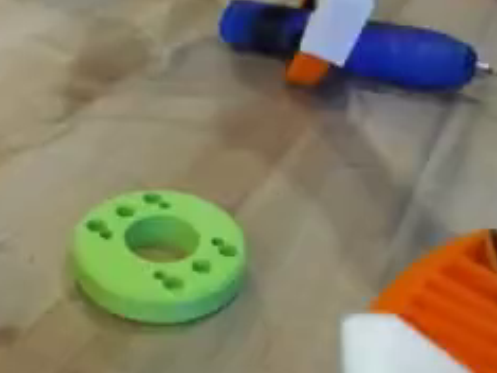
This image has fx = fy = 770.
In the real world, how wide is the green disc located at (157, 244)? 0.09 m.
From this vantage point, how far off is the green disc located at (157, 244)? 0.42 m.
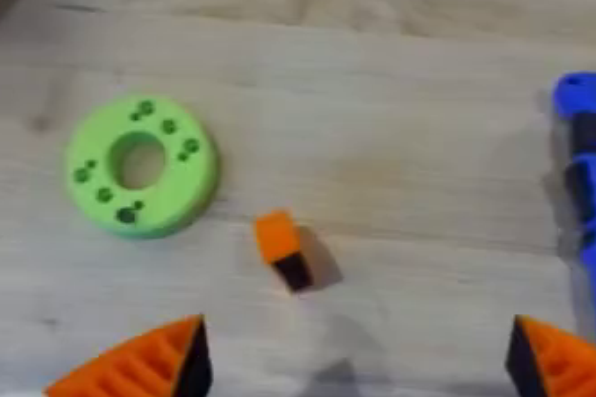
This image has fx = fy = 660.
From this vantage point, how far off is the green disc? 0.39 m.
